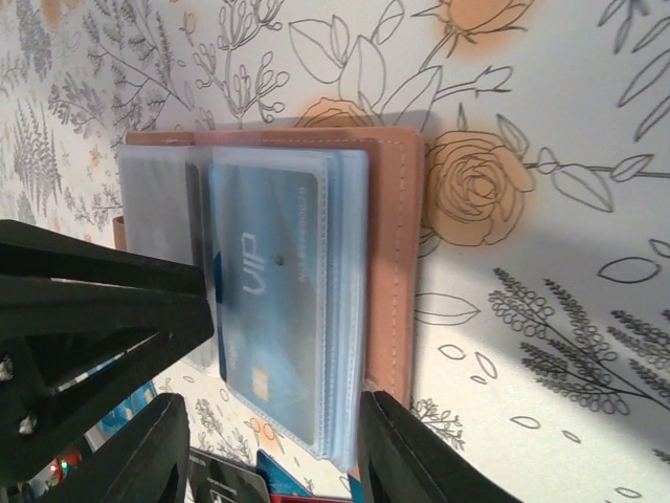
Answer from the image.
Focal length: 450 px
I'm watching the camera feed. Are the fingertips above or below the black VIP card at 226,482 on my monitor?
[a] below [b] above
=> [b] above
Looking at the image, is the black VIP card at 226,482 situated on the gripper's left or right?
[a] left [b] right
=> [a] left
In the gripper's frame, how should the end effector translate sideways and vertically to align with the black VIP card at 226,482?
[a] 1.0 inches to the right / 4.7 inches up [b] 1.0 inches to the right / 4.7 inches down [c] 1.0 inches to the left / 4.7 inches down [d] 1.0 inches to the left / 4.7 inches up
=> [c] 1.0 inches to the left / 4.7 inches down
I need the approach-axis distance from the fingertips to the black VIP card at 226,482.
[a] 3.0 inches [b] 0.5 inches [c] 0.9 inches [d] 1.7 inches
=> [a] 3.0 inches
